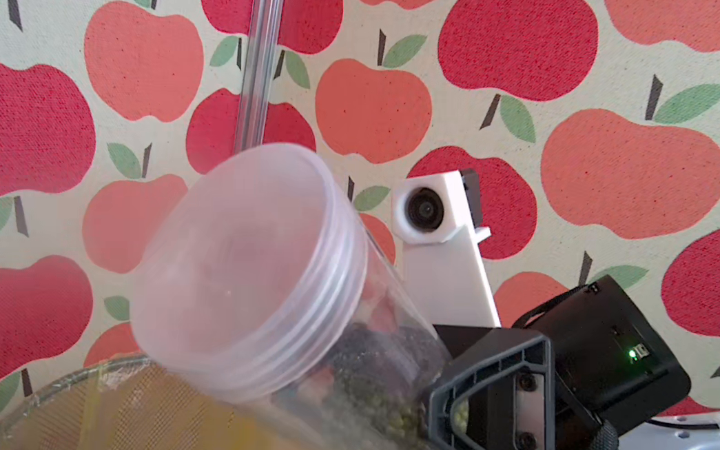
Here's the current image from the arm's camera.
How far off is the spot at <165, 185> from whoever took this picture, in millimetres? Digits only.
660
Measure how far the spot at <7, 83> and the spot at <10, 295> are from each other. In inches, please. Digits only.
8.6
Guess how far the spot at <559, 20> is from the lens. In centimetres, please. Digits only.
59.9
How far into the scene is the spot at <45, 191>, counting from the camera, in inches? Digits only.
19.4
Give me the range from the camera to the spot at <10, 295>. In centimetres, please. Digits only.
48.1
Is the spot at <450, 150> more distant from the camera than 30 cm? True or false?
True.
